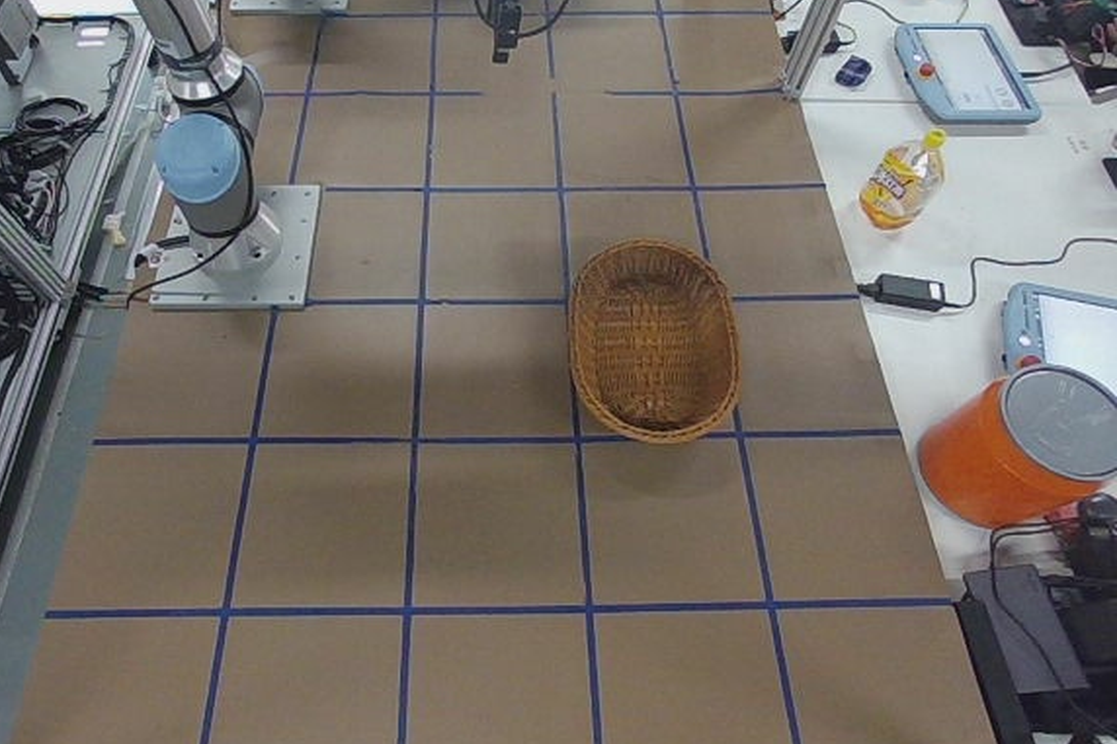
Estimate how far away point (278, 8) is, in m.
1.538
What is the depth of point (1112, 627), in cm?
88.6
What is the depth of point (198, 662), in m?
0.915
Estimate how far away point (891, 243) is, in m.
1.334
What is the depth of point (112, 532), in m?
1.001
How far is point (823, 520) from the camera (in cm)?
100.0
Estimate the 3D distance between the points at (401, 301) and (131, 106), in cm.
173.1
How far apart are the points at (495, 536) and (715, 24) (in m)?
1.175
